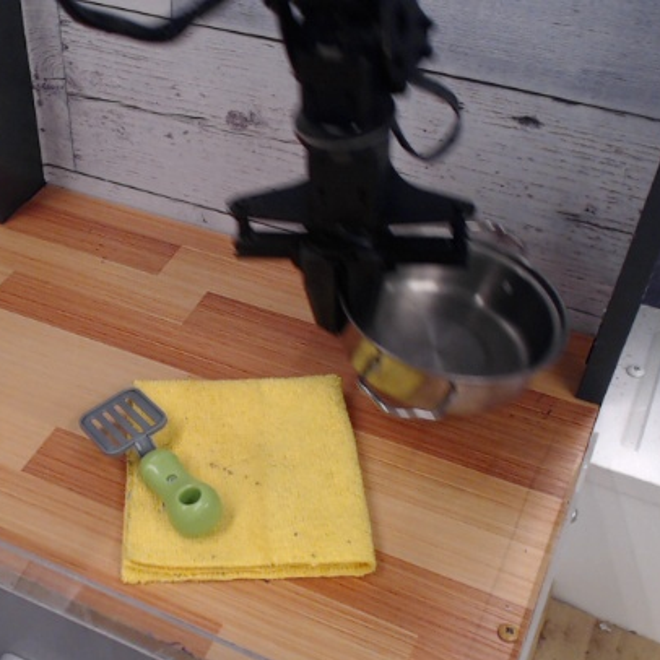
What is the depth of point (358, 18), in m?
0.366
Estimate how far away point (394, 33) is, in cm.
34.6
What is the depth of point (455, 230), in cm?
41.3
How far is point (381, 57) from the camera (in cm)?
36.2
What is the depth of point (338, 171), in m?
0.393
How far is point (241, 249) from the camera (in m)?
0.444
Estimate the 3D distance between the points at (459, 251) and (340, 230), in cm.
5.2
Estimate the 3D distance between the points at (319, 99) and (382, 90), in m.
0.024
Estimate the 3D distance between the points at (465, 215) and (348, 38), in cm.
9.1
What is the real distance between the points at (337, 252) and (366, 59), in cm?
9.9
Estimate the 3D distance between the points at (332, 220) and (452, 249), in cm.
5.3
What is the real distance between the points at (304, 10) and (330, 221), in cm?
8.5
